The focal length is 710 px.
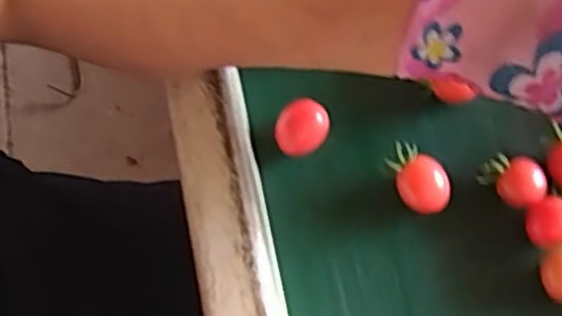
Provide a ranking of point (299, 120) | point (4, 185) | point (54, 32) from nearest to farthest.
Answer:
point (54, 32) → point (299, 120) → point (4, 185)

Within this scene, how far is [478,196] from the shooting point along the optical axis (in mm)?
381

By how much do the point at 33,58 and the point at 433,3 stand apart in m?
0.854

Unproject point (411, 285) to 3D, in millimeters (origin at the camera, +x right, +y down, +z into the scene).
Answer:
(71, 70, 381)

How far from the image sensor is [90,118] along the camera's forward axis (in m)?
1.017

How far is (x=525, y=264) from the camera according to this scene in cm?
36.8

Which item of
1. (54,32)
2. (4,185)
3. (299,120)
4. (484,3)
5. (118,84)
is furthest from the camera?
(118,84)

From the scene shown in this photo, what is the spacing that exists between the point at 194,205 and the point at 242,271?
0.041m

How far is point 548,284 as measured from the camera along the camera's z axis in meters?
0.353

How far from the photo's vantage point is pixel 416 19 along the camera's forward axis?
0.281m

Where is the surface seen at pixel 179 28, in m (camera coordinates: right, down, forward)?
(-0.045, -0.058, 0.322)

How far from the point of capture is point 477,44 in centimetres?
27.8

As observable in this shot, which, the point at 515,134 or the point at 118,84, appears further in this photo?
the point at 118,84

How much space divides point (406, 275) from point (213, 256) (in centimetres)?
11.4

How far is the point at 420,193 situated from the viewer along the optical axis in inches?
14.50

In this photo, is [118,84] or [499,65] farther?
[118,84]

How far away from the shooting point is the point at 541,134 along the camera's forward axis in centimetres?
37.3

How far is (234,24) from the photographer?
31.4cm

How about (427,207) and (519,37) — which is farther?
(427,207)

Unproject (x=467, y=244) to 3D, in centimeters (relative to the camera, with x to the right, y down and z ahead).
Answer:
(10.1, 4.7, 37.9)

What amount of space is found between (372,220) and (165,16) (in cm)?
15.9

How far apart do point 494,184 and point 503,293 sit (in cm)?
5.8

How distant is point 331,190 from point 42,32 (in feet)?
0.559
